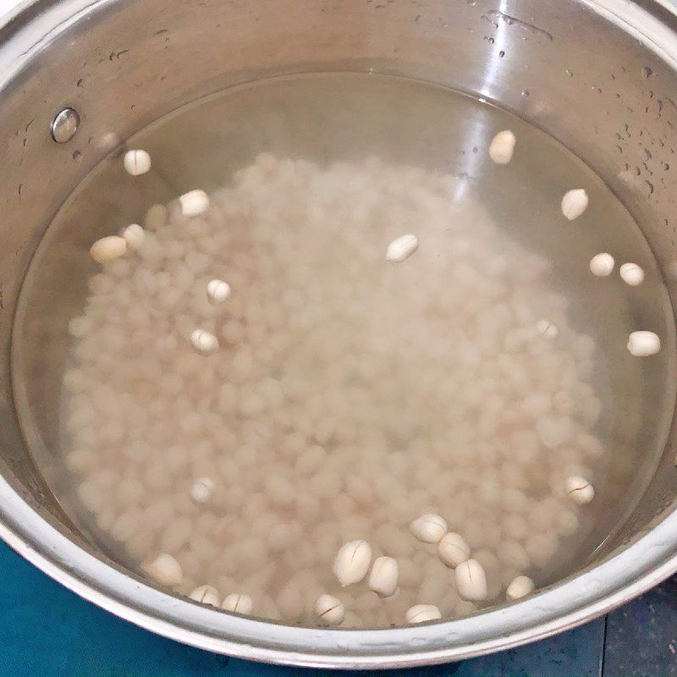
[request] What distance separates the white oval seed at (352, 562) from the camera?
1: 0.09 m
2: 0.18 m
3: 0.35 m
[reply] 3: 0.35 m
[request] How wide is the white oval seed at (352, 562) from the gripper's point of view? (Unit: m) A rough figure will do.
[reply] 0.01 m
